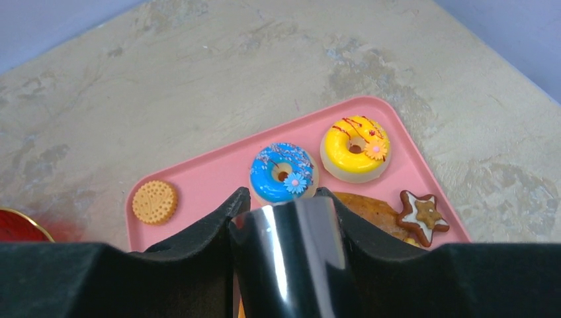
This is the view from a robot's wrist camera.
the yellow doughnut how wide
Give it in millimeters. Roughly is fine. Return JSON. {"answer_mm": 66}
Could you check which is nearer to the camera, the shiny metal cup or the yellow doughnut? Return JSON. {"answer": "shiny metal cup"}
